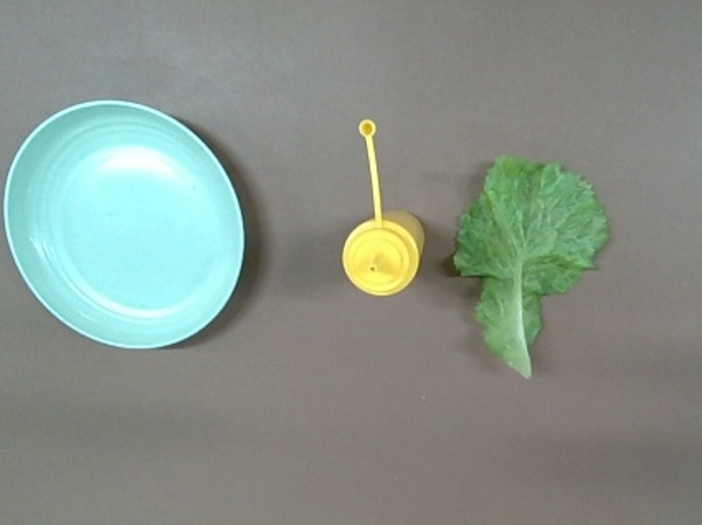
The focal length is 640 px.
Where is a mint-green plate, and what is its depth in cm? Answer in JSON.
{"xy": [123, 213], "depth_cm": 53.6}
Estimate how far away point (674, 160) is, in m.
0.511
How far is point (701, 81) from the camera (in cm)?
49.4
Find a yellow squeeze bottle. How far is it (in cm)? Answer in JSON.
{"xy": [382, 248], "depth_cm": 38.8}
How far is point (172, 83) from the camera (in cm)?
51.1
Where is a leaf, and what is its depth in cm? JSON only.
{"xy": [532, 230], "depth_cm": 51.1}
